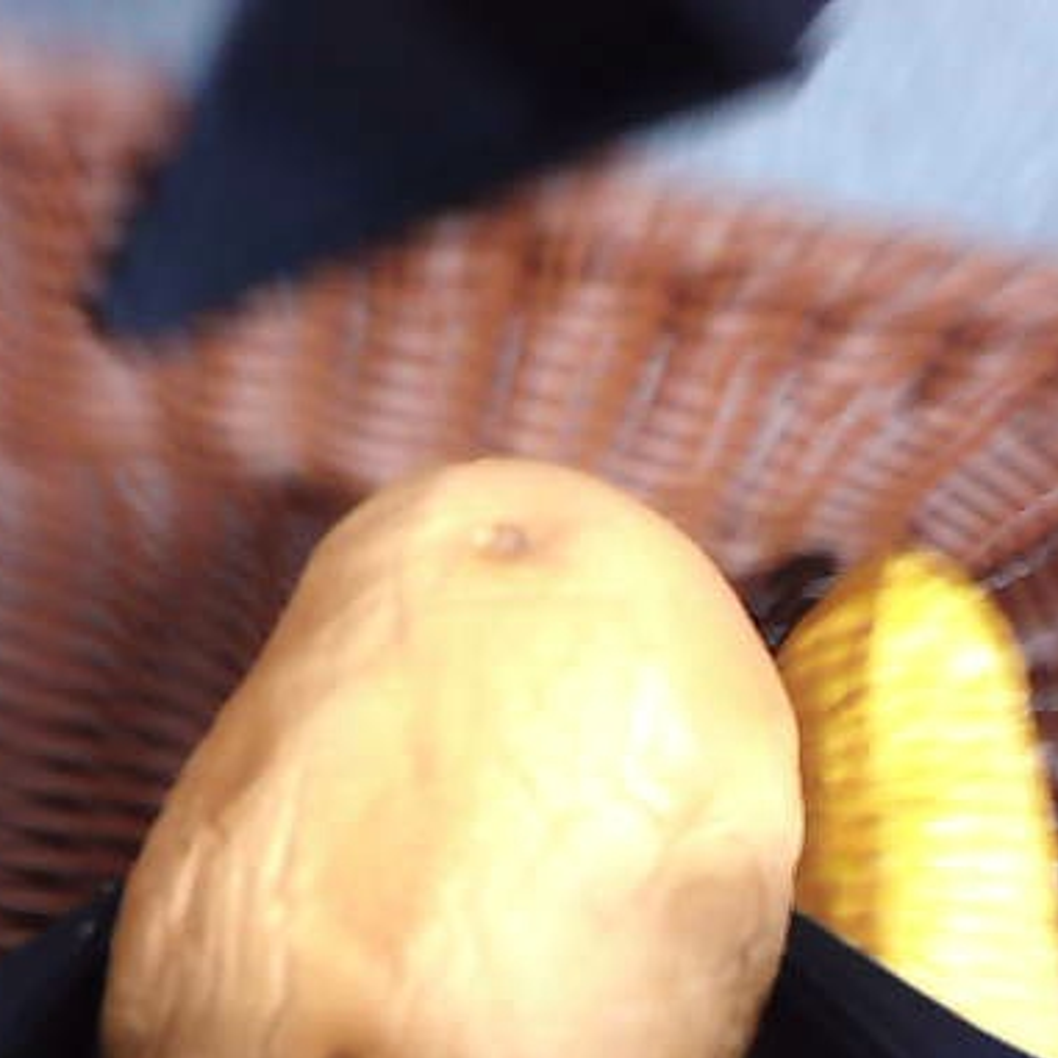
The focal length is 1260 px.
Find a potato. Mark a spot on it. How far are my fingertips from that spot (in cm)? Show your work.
Where the fingertips would meet: pixel (423, 923), depth ≈ 13.3 cm
Potato: pixel (448, 914), depth ≈ 8.4 cm
Forward = object depth - fingertip depth = 8.4 - 13.3 = -4.9 cm
Right of the fingertips ≈ 0.2 cm
Down from the fingertips ≈ -1.1 cm
Distance = √(forward² + right² + down²) = √((-4.9)² + 0.2² + (-1.1)²) = 5.0 cm
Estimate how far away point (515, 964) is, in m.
0.083
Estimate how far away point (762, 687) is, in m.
0.102
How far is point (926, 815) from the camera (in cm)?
19.5
